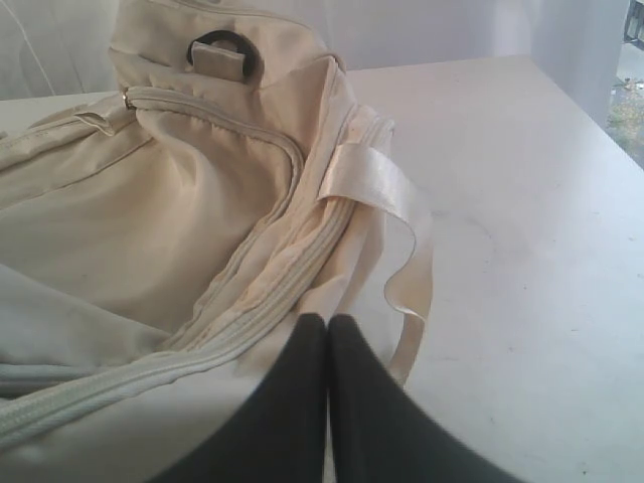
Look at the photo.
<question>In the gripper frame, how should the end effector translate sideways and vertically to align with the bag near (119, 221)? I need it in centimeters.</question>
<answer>15.0 centimeters to the left, 5.8 centimeters down</answer>
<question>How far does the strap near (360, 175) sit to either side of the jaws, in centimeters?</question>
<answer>2.0 centimeters to the right</answer>
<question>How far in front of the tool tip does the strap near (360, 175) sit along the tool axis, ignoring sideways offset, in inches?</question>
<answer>5.5 inches</answer>
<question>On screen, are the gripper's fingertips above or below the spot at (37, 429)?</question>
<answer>above</answer>
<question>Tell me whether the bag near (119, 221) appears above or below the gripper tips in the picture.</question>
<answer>above</answer>
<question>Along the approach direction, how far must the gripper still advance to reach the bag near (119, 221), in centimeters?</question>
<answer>25.1 centimeters</answer>
